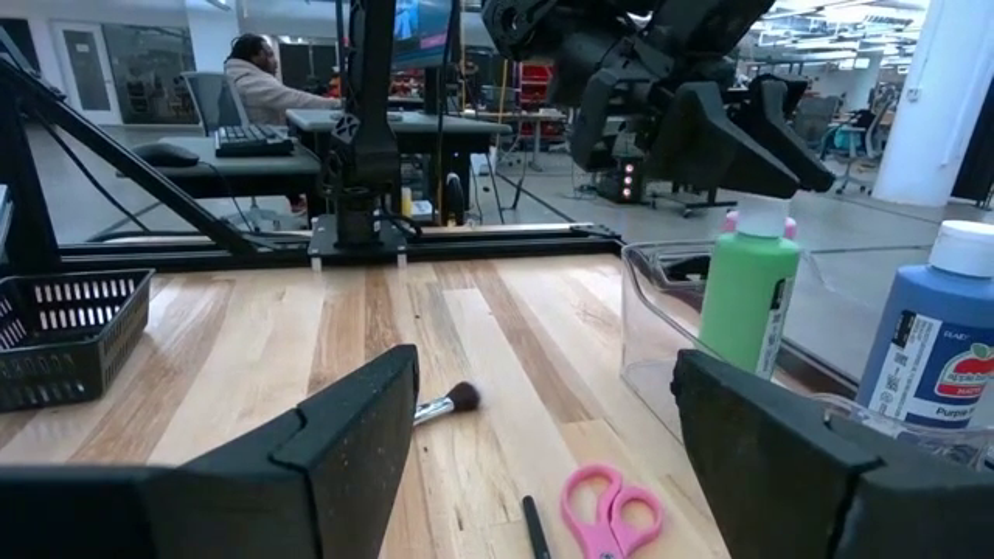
Input: Leaving out the nearer of the white cap located at column 960, row 255 and the silver ferrule to the camera, is the silver ferrule the one left?
Output: Yes
Input: Say the white cap located at column 960, row 255 is blown rightward. Does it drift toward the edge or the middle of the image?
Output: The edge
Input: Measuring horizontal pixel position from the image's left edge, is the white cap located at column 960, row 255 farther from that edge than the silver ferrule?
Output: Yes
Input: Which answer, right or left, is the true side of the gripper where the silver ferrule sits in the camera view?
Output: Left
Input: If you scatter-plot the objects' pixel coordinates on matplotlib's default y-up axes without inverting them, which of the white cap located at column 960, row 255 or the silver ferrule is plotted higher?
Output: The silver ferrule
